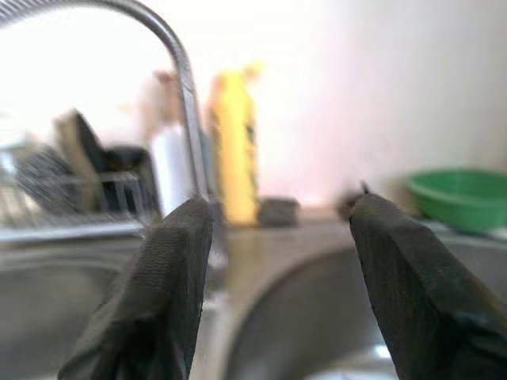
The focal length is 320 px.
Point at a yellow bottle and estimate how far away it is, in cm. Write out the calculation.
Pixel: (234, 146)
Endpoints: (231, 224), (235, 68)
Size in pixels = √((235 − 231)² + (224 − 68)²) = 156 px
Actual size ≈ 19.2 cm
Depth = focal length × actual size ÷ size in pixels = 320 × 19.2 ÷ 156 = 39.4 cm
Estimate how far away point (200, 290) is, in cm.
7.7
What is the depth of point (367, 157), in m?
0.44
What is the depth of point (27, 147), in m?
0.38
